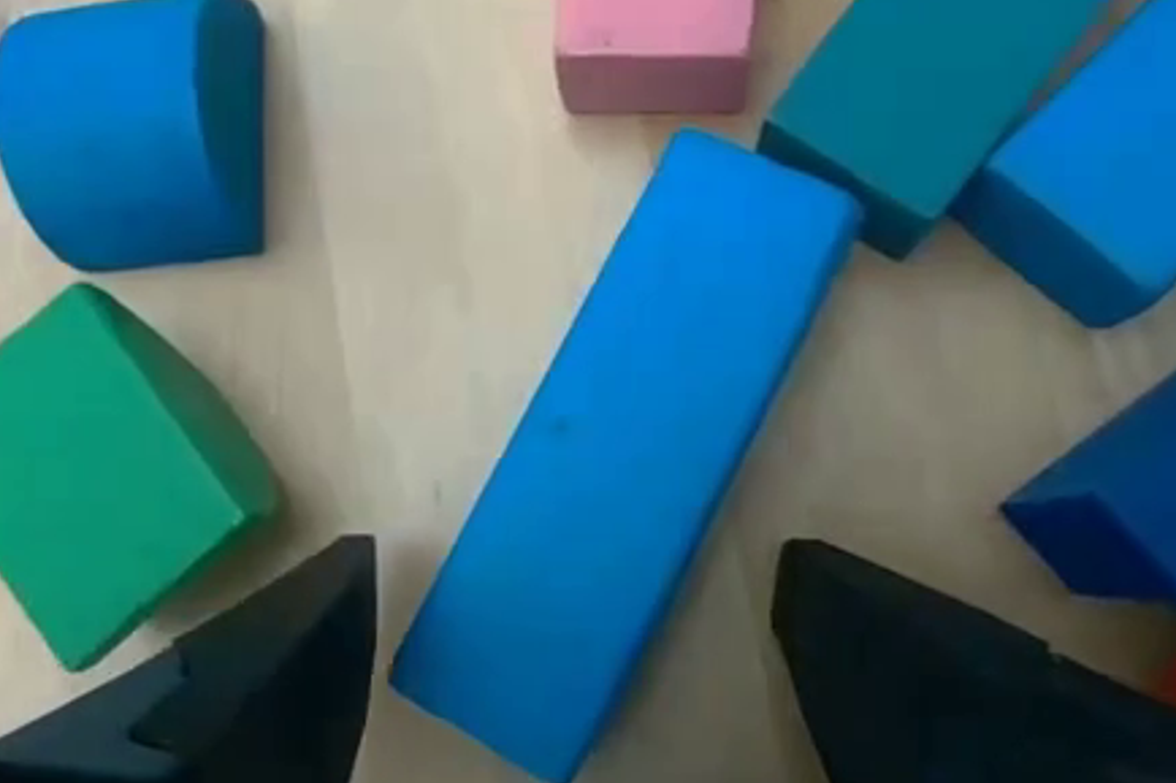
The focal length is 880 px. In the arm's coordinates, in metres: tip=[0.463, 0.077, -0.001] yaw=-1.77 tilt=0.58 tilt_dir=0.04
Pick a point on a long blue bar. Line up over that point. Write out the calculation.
Long blue bar: pixel (624, 440)
Where the gripper would land: (589, 587)
Offset right in the image: about 0.005 m
Offset up in the image: about 0.015 m
Image right, in the arm's axes = (cos(yaw), sin(yaw)) = (cos(-1.77), sin(-1.77)) = (-0.198, -0.980)
Image up, in the arm's axes = (-sin(yaw), cos(yaw)) = (0.980, -0.198)
Move = offset right * image right + offset up * image up = 0.005 * (-0.198, -0.980) + 0.015 * (0.980, -0.198) = (0.014, -0.008) m
Target = tip + move = (0.463, 0.077) + (0.014, -0.008) = (0.477, 0.069) m
Distance to move = sqrt(0.014^2 + (-0.008)^2) = 0.016 m
Lined up to begin with (within 0.02 m)? 0.016 < 0.02, so yes
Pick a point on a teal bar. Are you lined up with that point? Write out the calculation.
Teal bar: pixel (936, 60)
Where the gripper would land: (589, 587)
Offset right in the image: about 0.042 m
Offset up in the image: about 0.059 m
Image right, in the arm's axes = (cos(yaw), sin(yaw)) = (cos(-1.77), sin(-1.77)) = (-0.198, -0.980)
Image up, in the arm's axes = (-sin(yaw), cos(yaw)) = (0.980, -0.198)
Move = offset right * image right + offset up * image up = 0.042 * (-0.198, -0.980) + 0.059 * (0.980, -0.198) = (0.050, -0.053) m
Target = tip + move = (0.463, 0.077) + (0.050, -0.053) = (0.513, 0.024) m
Distance to move = sqrt(0.050^2 + (-0.053)^2) = 0.073 m
Lined up (within 0.02 m)? 0.073 >= 0.02, so no
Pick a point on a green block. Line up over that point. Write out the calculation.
Green block: pixel (90, 467)
Where the gripper would land: (589, 587)
Offset right in the image: about -0.056 m
Offset up in the image: about 0.013 m
Image right, in the arm's axes = (cos(yaw), sin(yaw)) = (cos(-1.77), sin(-1.77)) = (-0.198, -0.980)
Image up, in the arm's axes = (-sin(yaw), cos(yaw)) = (0.980, -0.198)
Move = offset right * image right + offset up * image up = -0.056 * (-0.198, -0.980) + 0.013 * (0.980, -0.198) = (0.024, 0.052) m
Target = tip + move = (0.463, 0.077) + (0.024, 0.052) = (0.487, 0.129) m
Distance to move = sqrt(0.024^2 + 0.052^2) = 0.057 m
Lined up to begin with (within 0.02 m)? 0.057 >= 0.02, so no
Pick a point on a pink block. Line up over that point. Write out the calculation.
Pink block: pixel (657, 14)
Where the gripper would land: (589, 587)
Offset right in the image: about 0.011 m
Offset up in the image: about 0.067 m
Image right, in the arm's axes = (cos(yaw), sin(yaw)) = (cos(-1.77), sin(-1.77)) = (-0.198, -0.980)
Image up, in the arm's axes = (-sin(yaw), cos(yaw)) = (0.980, -0.198)
Move = offset right * image right + offset up * image up = 0.011 * (-0.198, -0.980) + 0.067 * (0.980, -0.198) = (0.063, -0.024) m
Target = tip + move = (0.463, 0.077) + (0.063, -0.024) = (0.526, 0.053) m
Distance to move = sqrt(0.063^2 + (-0.024)^2) = 0.067 m
Lined up to begin with (within 0.02 m)? 0.067 >= 0.02, so no
